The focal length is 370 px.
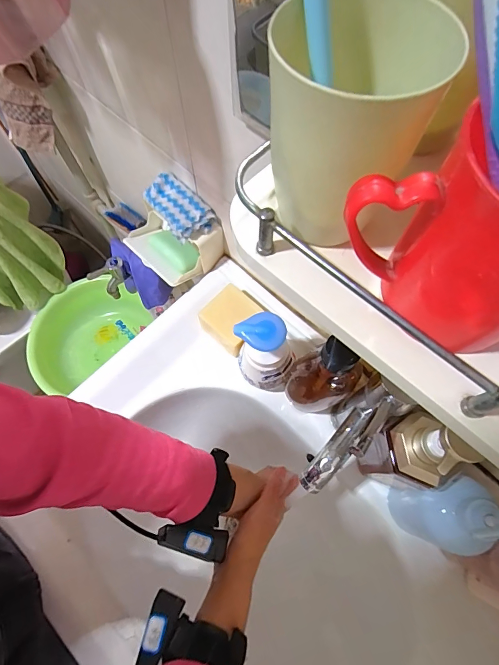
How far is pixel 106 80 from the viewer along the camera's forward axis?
0.54 meters

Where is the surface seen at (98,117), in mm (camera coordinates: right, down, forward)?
(-230, -327, 576)

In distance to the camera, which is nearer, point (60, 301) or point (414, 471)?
point (414, 471)

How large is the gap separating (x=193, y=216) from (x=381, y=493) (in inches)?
17.46

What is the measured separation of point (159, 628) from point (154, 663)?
0.03 meters

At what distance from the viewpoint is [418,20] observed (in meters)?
0.17

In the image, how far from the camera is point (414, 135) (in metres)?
0.17

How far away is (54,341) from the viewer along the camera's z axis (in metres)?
0.95

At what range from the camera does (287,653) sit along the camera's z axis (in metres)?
0.46

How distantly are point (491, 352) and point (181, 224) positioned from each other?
1.303 feet

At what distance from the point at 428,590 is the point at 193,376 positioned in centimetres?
40.8

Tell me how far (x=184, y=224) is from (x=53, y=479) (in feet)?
1.12

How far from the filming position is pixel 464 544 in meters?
0.37

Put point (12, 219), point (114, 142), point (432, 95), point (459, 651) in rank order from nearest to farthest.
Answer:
point (432, 95) → point (459, 651) → point (114, 142) → point (12, 219)

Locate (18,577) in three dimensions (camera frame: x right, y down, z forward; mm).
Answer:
(-236, 250, 371)

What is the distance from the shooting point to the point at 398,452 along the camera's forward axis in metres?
0.36

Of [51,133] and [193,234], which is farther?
[51,133]

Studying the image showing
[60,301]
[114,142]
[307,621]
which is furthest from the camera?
[60,301]

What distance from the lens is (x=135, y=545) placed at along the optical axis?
1.696 feet

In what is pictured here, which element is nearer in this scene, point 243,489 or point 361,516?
point 243,489

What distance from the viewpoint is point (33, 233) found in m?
0.84

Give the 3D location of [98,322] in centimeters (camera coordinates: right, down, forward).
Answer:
(-40.8, -2.5, 100.1)

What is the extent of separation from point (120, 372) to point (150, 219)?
0.778 feet
